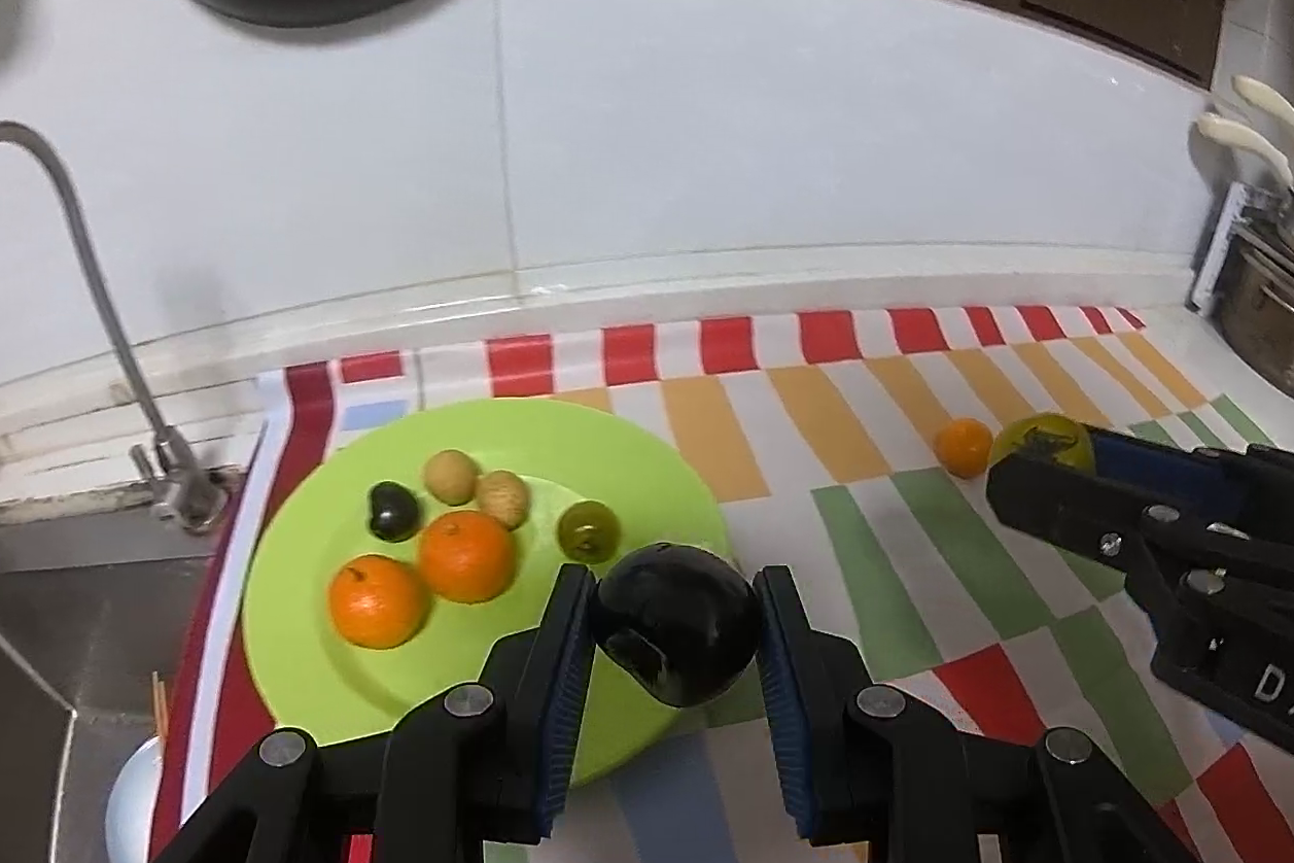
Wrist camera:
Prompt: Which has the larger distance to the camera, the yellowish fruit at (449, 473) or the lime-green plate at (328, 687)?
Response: the yellowish fruit

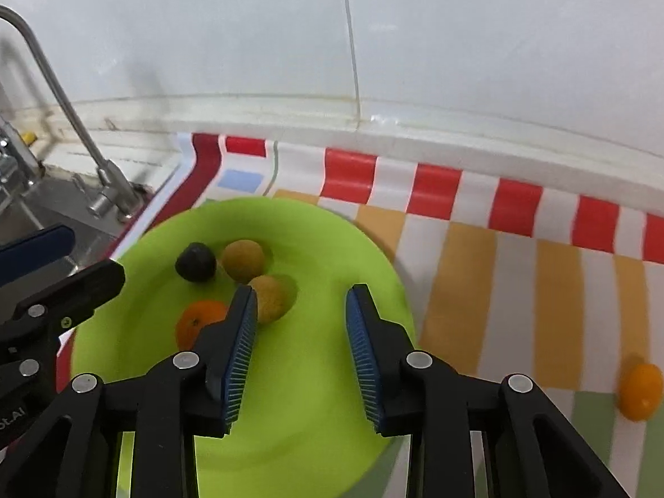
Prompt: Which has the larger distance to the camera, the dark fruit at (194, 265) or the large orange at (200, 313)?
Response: the dark fruit

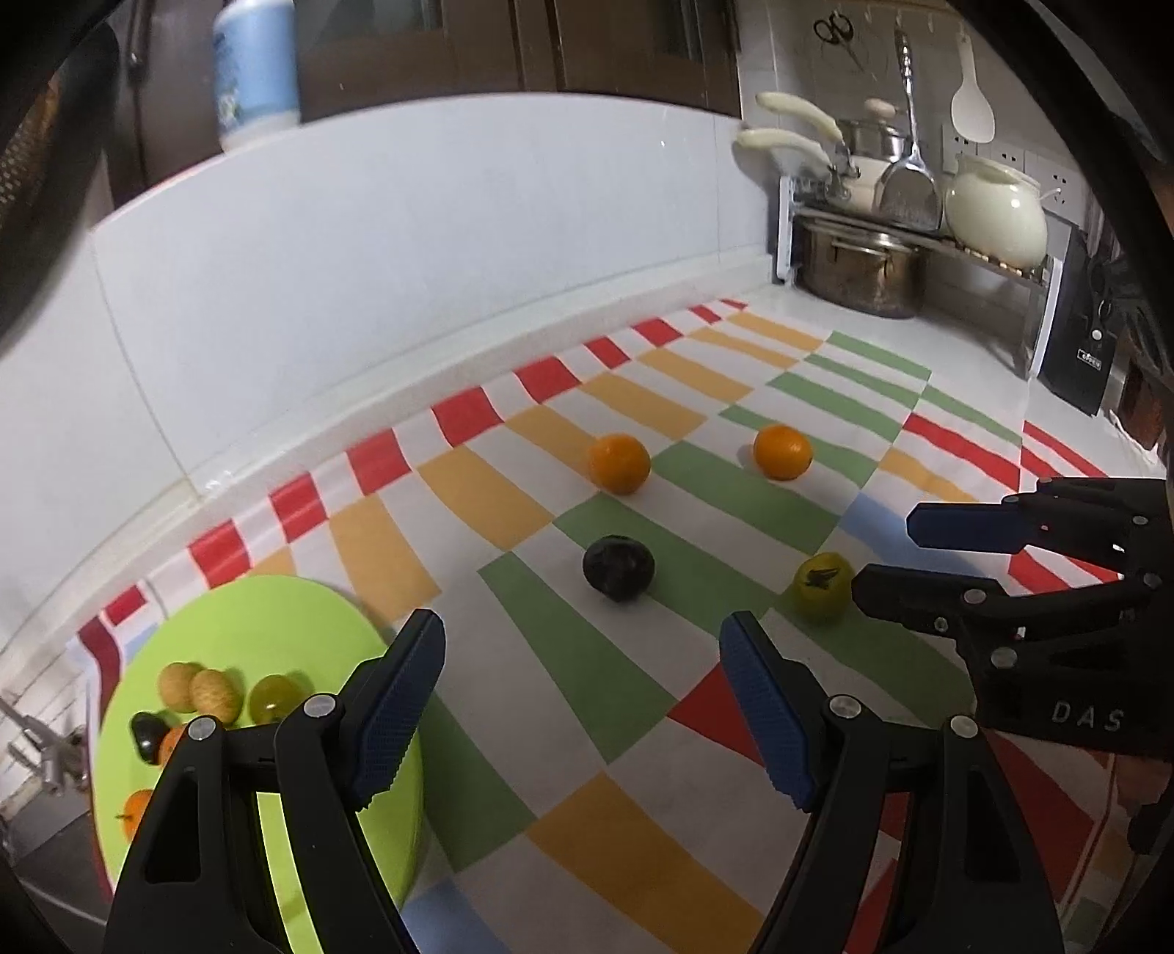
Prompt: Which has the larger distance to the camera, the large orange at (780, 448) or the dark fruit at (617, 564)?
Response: the large orange

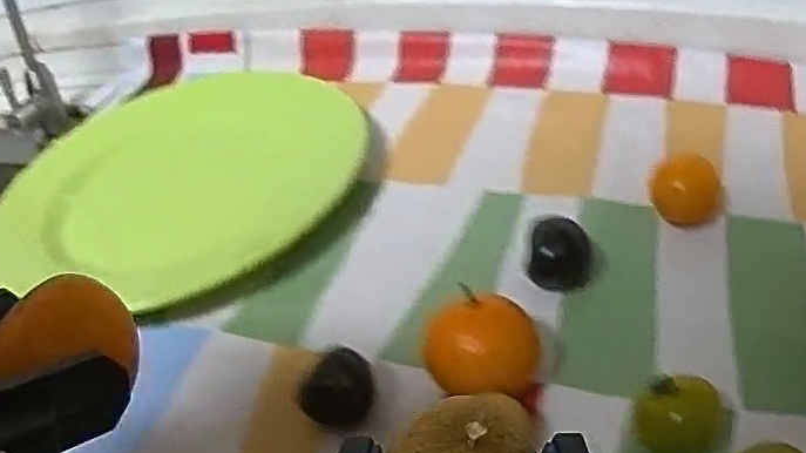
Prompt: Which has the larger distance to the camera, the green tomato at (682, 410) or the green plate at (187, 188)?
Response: the green plate

